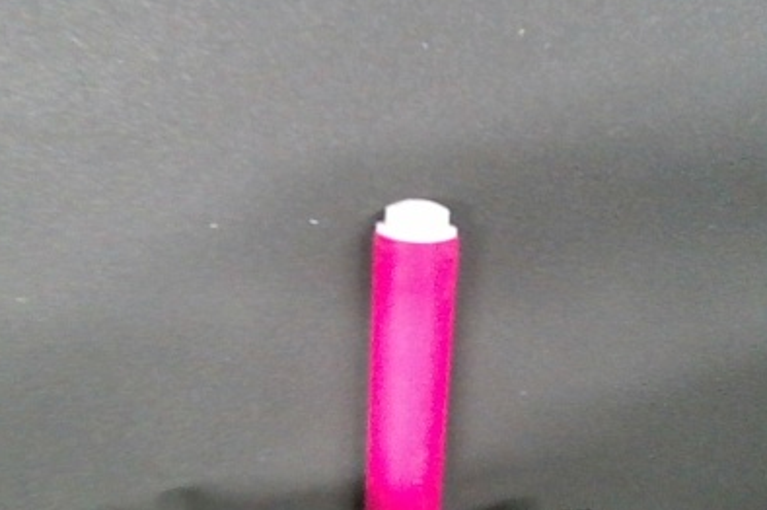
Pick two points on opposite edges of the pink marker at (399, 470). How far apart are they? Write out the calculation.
Actual size ≈ 1.6 cm
Edge pixels: (366, 468), (444, 473)
Size in the image = √((444 - 366)² + (473 - 468)²) = 78 px
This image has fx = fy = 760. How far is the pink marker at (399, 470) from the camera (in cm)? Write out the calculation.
Depth = focal length × actual size / size in the image = 760 × 1.6 / 78 = 15.6 cm
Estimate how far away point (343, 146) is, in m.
0.144
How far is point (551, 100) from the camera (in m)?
0.144
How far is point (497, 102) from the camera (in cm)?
14.3
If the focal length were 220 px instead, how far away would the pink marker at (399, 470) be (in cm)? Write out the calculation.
Depth = focal length × actual size / size in the image = 220 × 1.6 / 78 = 4.5 cm
